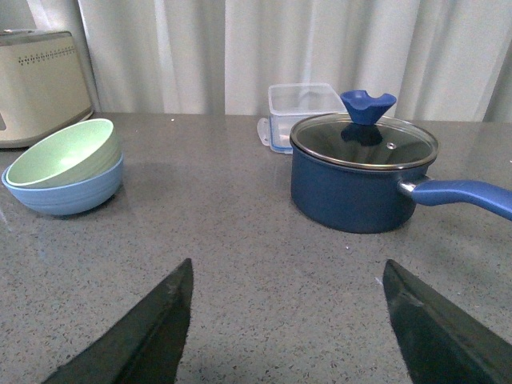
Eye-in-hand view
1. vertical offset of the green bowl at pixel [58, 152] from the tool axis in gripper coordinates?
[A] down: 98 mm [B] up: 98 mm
A
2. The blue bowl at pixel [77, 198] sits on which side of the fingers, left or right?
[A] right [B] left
B
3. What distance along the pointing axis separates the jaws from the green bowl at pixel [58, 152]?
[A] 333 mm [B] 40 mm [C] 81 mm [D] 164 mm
A
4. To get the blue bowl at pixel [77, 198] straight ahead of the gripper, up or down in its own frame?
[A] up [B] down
B
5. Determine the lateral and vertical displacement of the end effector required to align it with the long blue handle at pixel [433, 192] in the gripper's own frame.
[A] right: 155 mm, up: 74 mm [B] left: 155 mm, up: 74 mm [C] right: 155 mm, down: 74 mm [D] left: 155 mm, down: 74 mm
C
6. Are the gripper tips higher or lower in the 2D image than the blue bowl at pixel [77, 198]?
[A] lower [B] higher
A
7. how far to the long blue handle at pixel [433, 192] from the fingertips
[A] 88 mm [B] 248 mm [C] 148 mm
B
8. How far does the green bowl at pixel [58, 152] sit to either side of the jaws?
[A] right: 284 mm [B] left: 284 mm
B
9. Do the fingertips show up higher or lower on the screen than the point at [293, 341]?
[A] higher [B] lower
A
